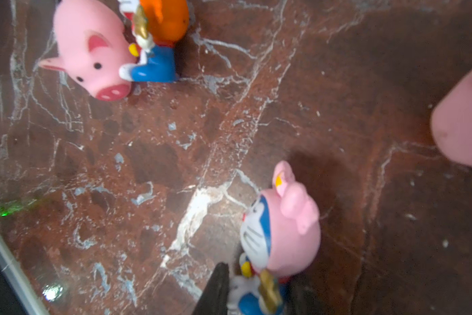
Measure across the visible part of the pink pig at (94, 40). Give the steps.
Physical size ≈ 3.9 cm
Edge pixels: (81, 85), (105, 5)
Size in pixels = sqrt((105 - 81)^2 + (85 - 5)^2) = 84 px
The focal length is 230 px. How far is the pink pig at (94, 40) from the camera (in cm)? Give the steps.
Depth = focal length * physical size / size in pixels = 230 * 3.9 / 84 = 10.7 cm
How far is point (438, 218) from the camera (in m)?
0.083
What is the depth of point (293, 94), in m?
0.100
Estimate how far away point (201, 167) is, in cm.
11.2
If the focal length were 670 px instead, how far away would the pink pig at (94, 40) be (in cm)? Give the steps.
Depth = focal length * physical size / size in pixels = 670 * 3.9 / 84 = 31.1 cm
